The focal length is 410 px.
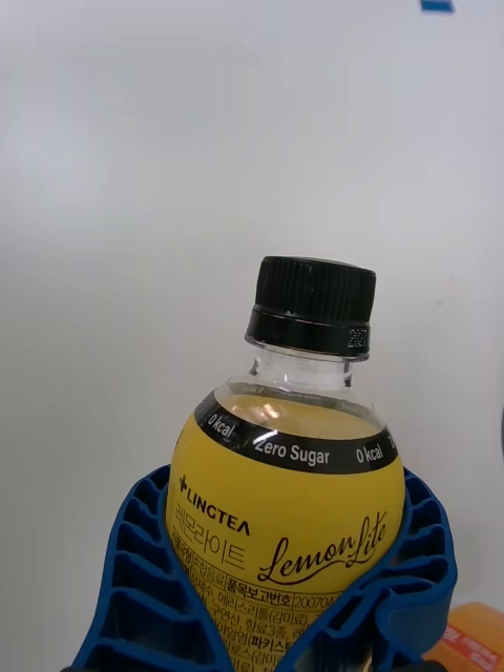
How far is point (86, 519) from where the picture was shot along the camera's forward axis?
24.2 cm

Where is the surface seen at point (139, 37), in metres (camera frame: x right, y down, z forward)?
(-0.098, -0.265, 0.360)

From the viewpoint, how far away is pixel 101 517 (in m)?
0.24

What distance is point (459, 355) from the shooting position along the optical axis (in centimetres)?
31.2

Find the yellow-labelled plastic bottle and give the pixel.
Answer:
[290, 494]

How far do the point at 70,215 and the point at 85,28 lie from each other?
7.38 inches

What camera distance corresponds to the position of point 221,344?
28.6 cm

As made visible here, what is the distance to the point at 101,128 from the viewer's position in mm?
325

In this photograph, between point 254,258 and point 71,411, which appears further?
point 254,258

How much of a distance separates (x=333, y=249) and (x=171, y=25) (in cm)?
25.8

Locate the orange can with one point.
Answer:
[477, 634]

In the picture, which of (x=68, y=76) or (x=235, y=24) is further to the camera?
(x=235, y=24)

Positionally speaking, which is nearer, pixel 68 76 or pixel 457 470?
pixel 457 470

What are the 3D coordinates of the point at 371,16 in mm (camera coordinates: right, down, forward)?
(122, -326, 414)

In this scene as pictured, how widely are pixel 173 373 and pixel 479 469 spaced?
224 mm

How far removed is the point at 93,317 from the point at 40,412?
6.9cm

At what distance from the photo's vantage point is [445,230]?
346 mm

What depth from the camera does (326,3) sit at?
40.9 cm

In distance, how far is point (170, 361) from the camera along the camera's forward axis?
277 millimetres
